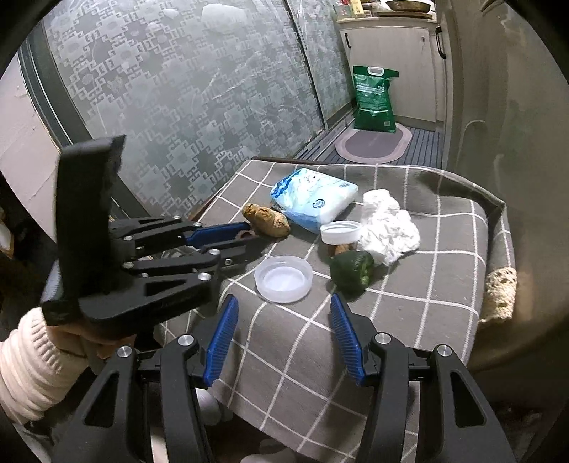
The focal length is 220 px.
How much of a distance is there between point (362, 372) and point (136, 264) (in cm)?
13.5

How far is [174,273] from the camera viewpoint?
0.412ft

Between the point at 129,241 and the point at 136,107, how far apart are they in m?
0.467

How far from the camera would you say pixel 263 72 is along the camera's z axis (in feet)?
2.023

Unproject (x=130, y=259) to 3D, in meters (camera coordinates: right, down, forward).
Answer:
(-0.102, 0.013, 0.119)

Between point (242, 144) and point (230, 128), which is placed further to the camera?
point (242, 144)

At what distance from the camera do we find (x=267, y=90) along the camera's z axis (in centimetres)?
66.3

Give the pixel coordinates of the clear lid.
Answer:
(283, 274)

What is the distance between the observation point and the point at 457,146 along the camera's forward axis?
0.343m

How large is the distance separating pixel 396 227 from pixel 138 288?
171 mm

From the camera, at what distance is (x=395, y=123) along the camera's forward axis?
44.59 inches

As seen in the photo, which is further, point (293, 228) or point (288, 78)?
point (288, 78)

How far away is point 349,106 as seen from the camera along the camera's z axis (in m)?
1.218

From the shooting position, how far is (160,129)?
1.458 ft

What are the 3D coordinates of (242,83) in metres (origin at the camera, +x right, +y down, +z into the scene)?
(-0.137, -0.516, 0.574)

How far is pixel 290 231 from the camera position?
0.197 m

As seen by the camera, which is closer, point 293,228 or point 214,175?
point 293,228

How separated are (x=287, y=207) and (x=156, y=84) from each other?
52.2cm
